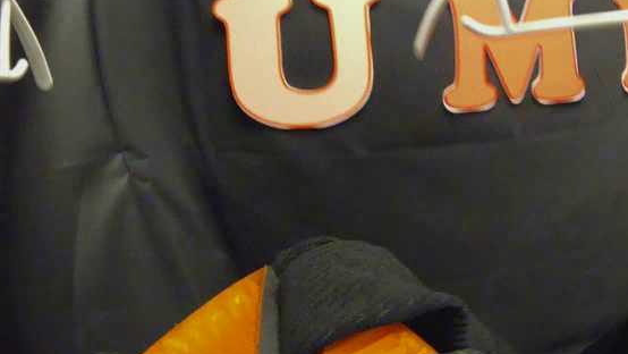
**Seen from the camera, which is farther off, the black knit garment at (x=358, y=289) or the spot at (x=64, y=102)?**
Looks like the spot at (x=64, y=102).

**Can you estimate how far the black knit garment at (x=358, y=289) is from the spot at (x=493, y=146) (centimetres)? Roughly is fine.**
Estimated: 67 cm.

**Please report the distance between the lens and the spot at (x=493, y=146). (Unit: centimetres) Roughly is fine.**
Roughly 67 cm.

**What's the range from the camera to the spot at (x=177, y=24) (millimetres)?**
Close to 690 mm.

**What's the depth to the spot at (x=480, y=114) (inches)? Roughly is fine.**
About 26 in.

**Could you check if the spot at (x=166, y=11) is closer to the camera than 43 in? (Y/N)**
Y

